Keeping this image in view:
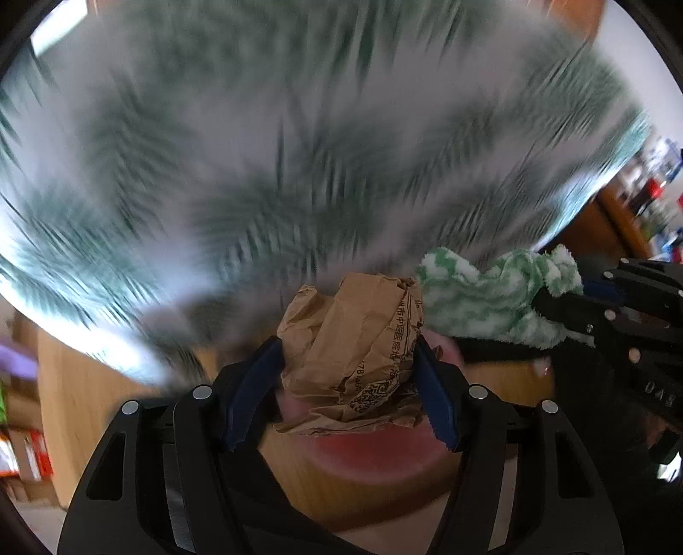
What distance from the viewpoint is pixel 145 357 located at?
294 mm

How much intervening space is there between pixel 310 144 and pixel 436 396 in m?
0.131

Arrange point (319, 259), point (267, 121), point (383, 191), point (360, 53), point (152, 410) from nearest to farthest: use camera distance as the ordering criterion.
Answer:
point (152, 410) < point (360, 53) < point (267, 121) < point (383, 191) < point (319, 259)

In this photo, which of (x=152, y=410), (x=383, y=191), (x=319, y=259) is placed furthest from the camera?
(x=319, y=259)

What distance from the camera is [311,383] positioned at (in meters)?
0.087

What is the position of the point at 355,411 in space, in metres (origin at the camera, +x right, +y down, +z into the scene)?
(0.006, 0.046, 0.082)

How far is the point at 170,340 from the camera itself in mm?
287

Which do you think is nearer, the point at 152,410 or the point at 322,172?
the point at 152,410

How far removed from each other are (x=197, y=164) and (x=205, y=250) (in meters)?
0.084

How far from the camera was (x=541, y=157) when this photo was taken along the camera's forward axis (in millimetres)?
170

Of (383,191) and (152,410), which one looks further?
(383,191)

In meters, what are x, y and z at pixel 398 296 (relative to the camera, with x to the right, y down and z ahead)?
(0.023, 0.006, 0.099)

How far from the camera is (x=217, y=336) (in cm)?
32.0

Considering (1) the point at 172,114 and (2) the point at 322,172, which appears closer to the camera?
(1) the point at 172,114

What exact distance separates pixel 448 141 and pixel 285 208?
0.392 feet

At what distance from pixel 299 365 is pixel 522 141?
22.1 centimetres

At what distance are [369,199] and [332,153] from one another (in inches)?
2.30

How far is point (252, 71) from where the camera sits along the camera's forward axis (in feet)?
0.260

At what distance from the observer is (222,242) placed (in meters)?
0.182

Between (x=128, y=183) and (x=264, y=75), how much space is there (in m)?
0.091

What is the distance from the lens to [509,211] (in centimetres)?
25.6

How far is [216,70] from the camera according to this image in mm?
73

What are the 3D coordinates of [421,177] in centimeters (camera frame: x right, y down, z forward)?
(6.0, -7.4, 17.5)
